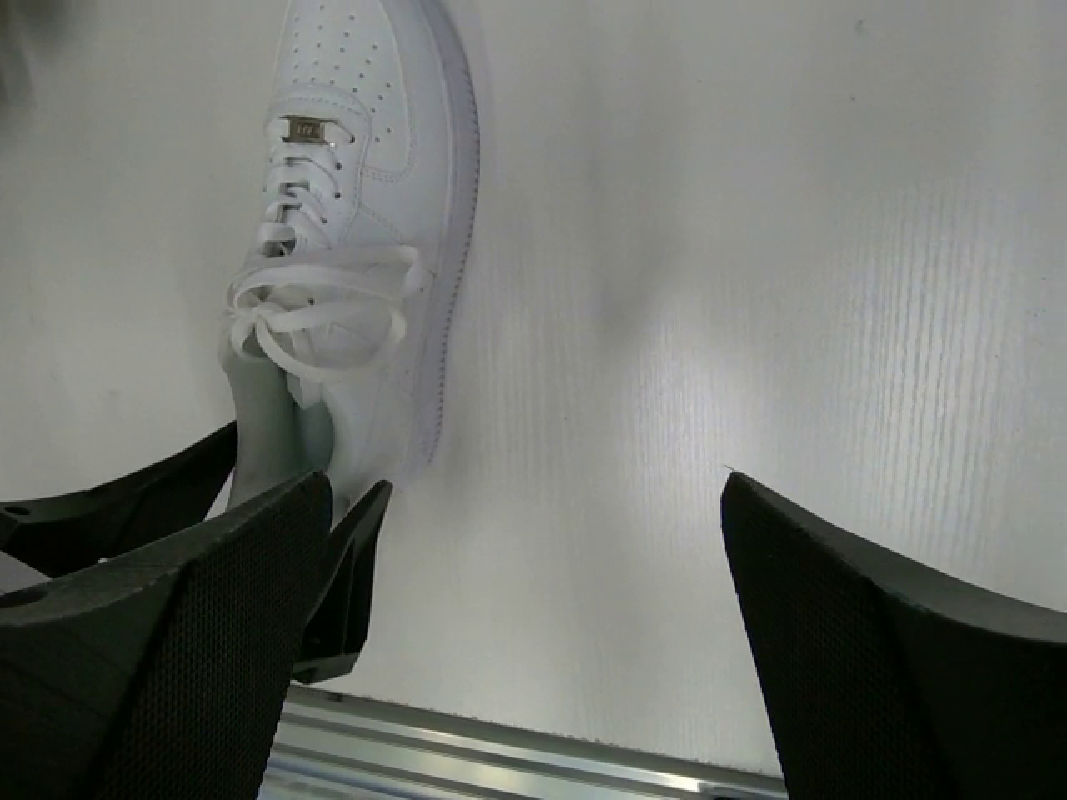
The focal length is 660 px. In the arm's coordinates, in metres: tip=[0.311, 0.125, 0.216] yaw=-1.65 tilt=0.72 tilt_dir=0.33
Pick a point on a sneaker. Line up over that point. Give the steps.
Sneaker: at (342, 295)
Spot straight below the gripper: (659, 351)
Error right in the image ≈ -0.126 m
Error up in the image ≈ 0.030 m
Image right, in the arm's axes = (cos(yaw), sin(yaw)) = (cos(-1.65), sin(-1.65)) = (-0.079, -0.997)
Image up, in the arm's axes = (-sin(yaw), cos(yaw)) = (0.997, -0.079)
Move = error right · image right + error up · image up = -0.126 · (-0.079, -0.997) + 0.030 · (0.997, -0.079) = (0.040, 0.123) m
New position = tip + move = (0.311, 0.125) + (0.040, 0.123) = (0.351, 0.248) m
Distance to move = √(0.040² + 0.123²) = 0.129 m
Lined up already (within 0.02 m)? 0.129 ≥ 0.02, so no
